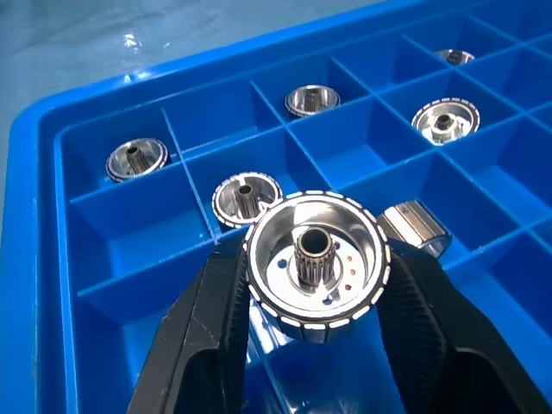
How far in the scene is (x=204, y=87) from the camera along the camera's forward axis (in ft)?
0.58

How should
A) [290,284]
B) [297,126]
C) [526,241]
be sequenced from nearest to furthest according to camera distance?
1. [290,284]
2. [526,241]
3. [297,126]

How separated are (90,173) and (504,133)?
0.21 meters

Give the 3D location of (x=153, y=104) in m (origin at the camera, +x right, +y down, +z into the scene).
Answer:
(-0.058, -0.051, 0.170)

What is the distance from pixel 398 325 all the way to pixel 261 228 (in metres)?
0.04

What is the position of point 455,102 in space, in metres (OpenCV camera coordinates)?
(0.097, -0.055, 0.178)

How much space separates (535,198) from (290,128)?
127 mm

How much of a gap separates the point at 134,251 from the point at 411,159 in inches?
5.21

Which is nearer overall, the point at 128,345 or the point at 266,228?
the point at 266,228

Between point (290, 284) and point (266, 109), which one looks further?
point (266, 109)

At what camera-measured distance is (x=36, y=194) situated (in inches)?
4.75

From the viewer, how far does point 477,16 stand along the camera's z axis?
203 mm

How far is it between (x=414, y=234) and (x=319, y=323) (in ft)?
0.22

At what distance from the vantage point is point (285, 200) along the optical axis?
0.10 meters

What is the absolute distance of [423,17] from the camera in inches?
7.64

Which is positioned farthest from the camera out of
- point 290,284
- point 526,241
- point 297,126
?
point 297,126

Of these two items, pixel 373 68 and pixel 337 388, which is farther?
pixel 373 68

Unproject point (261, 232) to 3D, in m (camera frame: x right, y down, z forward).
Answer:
(-0.002, 0.007, 0.090)

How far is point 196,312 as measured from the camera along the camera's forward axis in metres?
0.07

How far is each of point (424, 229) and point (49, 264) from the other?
5.15 inches

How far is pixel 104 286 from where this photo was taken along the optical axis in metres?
0.11

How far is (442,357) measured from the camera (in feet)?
0.20

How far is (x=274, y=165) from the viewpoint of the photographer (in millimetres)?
177
